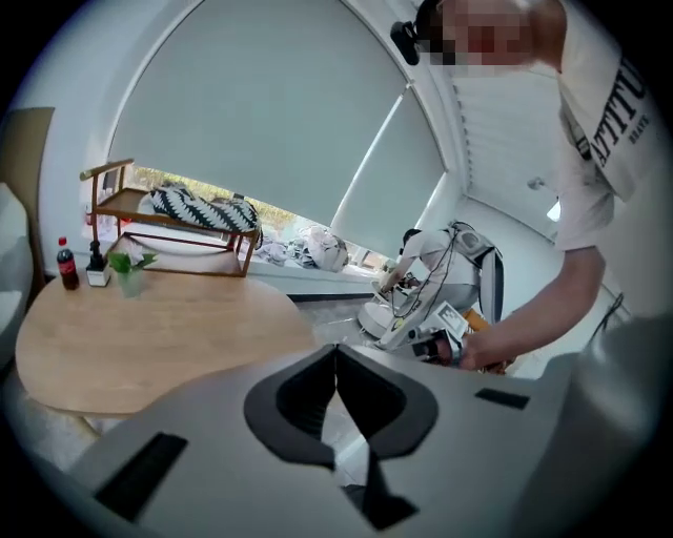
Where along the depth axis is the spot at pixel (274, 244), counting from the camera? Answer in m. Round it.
1.18 meters
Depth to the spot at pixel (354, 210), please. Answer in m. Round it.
1.57 meters
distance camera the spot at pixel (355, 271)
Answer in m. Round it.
1.97 meters
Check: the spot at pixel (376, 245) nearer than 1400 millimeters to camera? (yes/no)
no
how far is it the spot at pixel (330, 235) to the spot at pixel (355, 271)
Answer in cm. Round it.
70 centimeters
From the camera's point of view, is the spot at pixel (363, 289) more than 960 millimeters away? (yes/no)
yes
